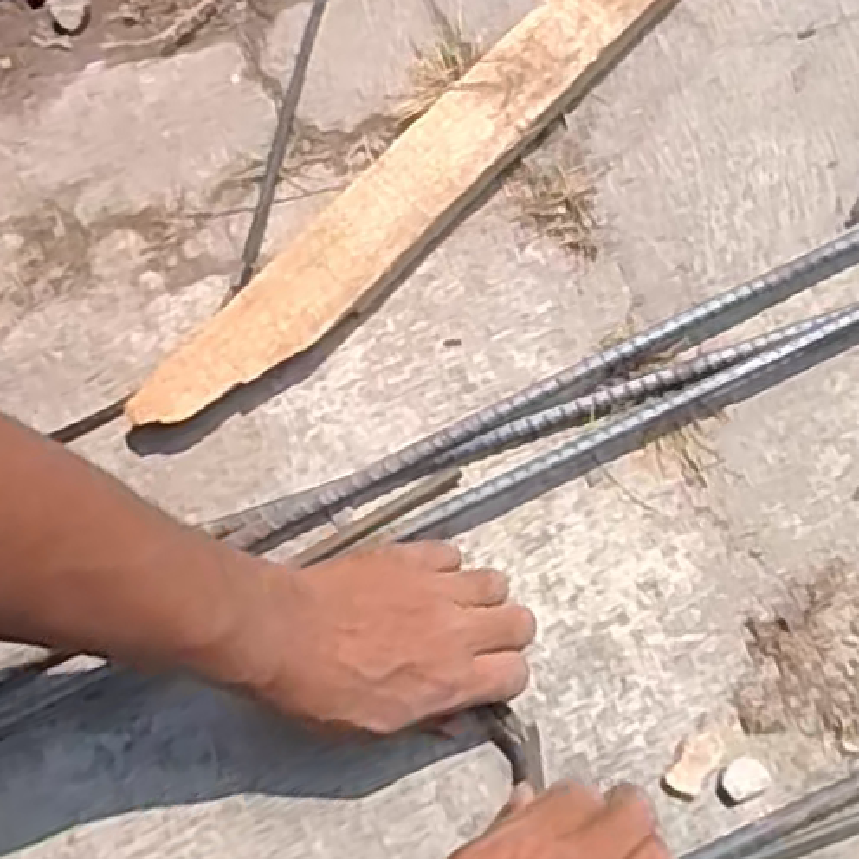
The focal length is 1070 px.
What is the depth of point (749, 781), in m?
0.556
